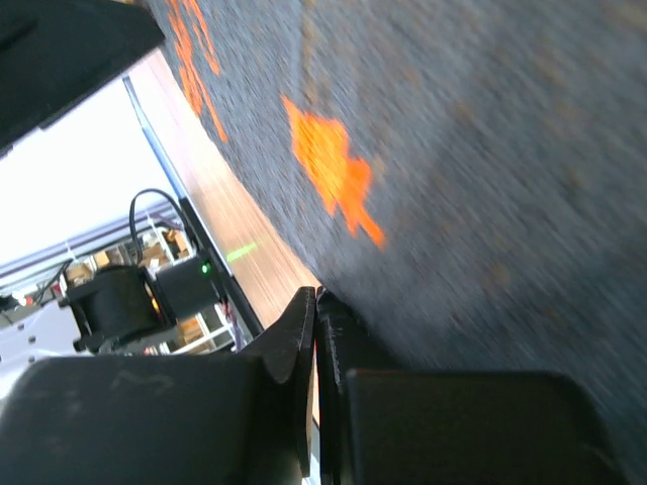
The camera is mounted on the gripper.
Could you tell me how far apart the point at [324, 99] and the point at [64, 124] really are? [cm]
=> 62.5
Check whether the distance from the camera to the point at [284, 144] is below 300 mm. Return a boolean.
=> true
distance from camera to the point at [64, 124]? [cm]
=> 56.1
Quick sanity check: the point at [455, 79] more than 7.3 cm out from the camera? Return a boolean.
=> false
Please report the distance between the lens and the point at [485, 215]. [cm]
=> 5.7
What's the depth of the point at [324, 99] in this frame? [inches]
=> 3.1
